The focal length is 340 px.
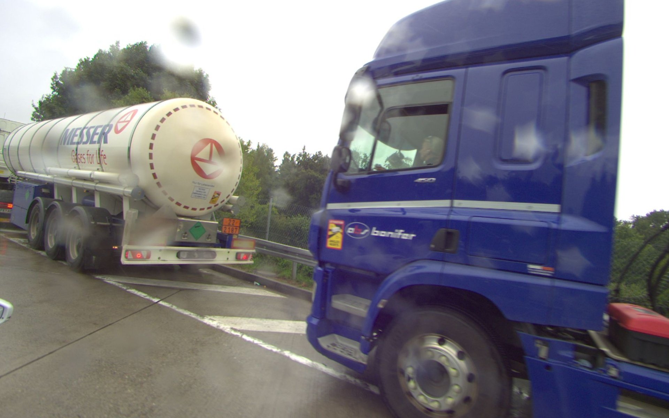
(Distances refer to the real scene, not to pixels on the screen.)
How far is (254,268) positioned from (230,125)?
343cm

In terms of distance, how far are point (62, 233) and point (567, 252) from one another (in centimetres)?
782

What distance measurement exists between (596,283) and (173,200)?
574cm

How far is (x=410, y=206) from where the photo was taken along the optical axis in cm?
266

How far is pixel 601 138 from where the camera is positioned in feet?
7.03

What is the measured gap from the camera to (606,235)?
2.07 metres

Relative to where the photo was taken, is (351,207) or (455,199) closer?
(455,199)

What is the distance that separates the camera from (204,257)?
6056mm

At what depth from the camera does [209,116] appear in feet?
20.1

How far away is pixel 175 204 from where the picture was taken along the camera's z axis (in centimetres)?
586

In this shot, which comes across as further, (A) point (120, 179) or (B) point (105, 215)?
(B) point (105, 215)

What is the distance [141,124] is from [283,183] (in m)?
61.7

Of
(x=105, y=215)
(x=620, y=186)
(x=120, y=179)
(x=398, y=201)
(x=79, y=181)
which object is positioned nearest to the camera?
(x=620, y=186)

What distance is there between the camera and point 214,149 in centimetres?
607

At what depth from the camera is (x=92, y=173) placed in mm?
6172

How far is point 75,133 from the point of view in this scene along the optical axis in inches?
284

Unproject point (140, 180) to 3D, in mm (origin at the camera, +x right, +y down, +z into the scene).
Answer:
(-3176, -586, 5578)

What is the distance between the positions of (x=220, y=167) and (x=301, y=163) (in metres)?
60.0

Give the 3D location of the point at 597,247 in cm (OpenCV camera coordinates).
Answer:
(159, 17, 209)

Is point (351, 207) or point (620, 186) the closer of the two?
point (620, 186)

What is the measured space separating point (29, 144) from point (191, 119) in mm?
6637

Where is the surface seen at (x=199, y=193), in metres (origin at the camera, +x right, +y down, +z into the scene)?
(-2.41, -0.43, 6.08)

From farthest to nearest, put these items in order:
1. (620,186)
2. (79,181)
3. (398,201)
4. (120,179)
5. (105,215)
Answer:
(79,181)
(105,215)
(120,179)
(398,201)
(620,186)
